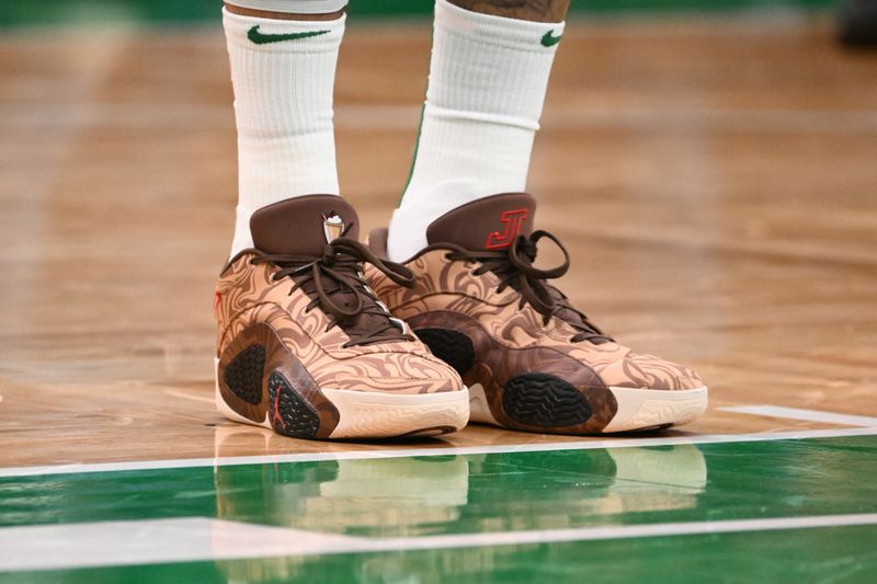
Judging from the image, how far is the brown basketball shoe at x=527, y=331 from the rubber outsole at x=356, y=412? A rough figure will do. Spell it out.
twenty centimetres
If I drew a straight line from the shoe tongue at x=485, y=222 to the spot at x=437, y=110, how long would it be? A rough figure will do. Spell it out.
twelve centimetres
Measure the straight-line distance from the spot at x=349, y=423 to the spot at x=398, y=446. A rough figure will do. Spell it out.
five centimetres
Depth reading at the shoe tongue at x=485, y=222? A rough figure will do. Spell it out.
two hundred forty-two centimetres
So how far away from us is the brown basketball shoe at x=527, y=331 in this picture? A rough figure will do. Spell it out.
two hundred thirty-nine centimetres
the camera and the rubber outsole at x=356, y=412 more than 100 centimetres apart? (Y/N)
Y
